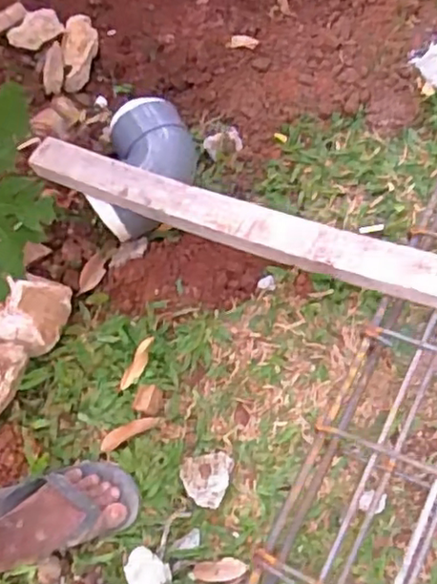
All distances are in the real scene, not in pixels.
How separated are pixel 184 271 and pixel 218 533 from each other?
401mm

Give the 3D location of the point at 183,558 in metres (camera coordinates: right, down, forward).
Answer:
(-0.042, 0.360, 0.874)

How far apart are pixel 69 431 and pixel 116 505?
0.441 feet

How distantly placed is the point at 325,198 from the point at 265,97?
0.729 ft

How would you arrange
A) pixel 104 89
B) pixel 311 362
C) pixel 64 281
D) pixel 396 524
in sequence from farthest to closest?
pixel 104 89 → pixel 64 281 → pixel 311 362 → pixel 396 524

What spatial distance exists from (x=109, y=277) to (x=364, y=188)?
1.467ft

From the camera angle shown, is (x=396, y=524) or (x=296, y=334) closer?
(x=396, y=524)

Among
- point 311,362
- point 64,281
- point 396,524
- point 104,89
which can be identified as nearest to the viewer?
point 396,524

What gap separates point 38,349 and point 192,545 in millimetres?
386

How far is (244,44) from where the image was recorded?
1.164m

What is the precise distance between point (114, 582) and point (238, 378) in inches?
12.57

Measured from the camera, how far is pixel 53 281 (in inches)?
41.18

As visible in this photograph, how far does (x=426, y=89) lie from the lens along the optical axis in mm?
1050

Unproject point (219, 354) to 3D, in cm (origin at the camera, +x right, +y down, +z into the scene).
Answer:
(0.7, 9.6, 98.5)

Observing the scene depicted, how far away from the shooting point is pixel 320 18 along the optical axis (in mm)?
1162

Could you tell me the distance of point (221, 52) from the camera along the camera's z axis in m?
1.163

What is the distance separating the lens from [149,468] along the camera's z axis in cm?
94.6

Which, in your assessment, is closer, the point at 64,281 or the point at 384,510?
the point at 384,510

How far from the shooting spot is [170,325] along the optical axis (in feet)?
3.364

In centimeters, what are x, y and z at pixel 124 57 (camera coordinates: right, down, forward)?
(-16.7, -43.4, 118.4)

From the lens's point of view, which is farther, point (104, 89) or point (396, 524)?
point (104, 89)

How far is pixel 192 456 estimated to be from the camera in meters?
0.934

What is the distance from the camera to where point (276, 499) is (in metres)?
0.892
